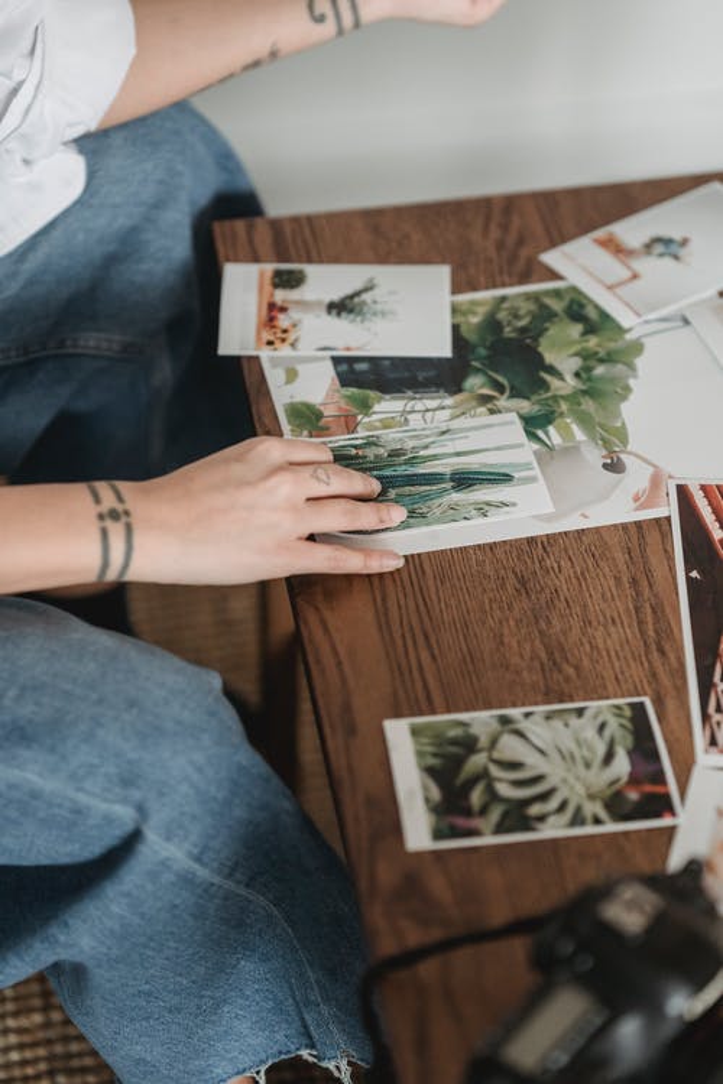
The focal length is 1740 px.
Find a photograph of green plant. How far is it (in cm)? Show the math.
Location: (485, 373)
Edge pixels: (276, 399), (641, 353)
Apparent size = sqrt((641 - 276)^2 + (399 - 353)^2) = 368 px
True size: about 22.5 cm
Distance = focal length * true size / apparent size = 1740 * 22.5 / 368 = 106.4 cm
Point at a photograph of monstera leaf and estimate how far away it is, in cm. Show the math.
Location: (529, 773)
Edge pixels: (396, 782), (668, 765)
Apparent size = sqrt((668 - 396)^2 + (782 - 765)^2) = 273 px
True size: about 13.6 cm
Distance = focal length * true size / apparent size = 1740 * 13.6 / 273 = 86.7 cm
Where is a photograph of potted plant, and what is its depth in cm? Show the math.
Location: (447, 480)
Edge pixels: (334, 460), (540, 474)
Apparent size = sqrt((540 - 334)^2 + (474 - 460)^2) = 206 px
True size: about 11.8 cm
Distance = focal length * true size / apparent size = 1740 * 11.8 / 206 = 99.7 cm
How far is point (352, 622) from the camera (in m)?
0.94
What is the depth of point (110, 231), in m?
1.20
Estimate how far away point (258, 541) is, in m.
0.96
